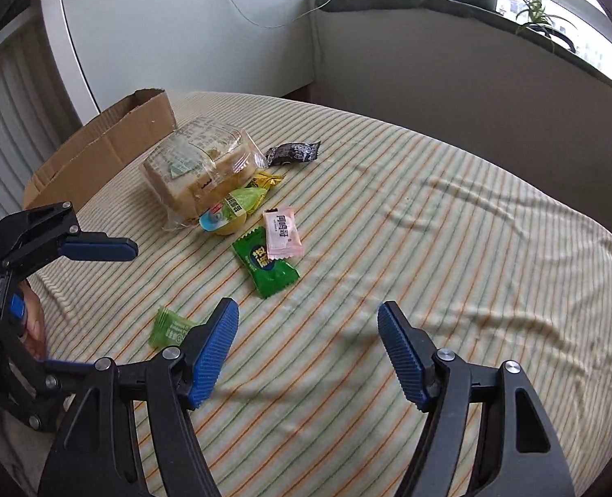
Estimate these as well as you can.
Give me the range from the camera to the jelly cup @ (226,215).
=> Approximately 15.7 centimetres.
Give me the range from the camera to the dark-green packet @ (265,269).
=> Approximately 14.7 centimetres.
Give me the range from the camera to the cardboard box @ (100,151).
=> Approximately 21.1 centimetres.
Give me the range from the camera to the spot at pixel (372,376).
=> Approximately 11.0 centimetres.
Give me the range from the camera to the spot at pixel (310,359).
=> Approximately 11.8 centimetres.
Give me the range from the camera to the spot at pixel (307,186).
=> Approximately 19.1 centimetres.
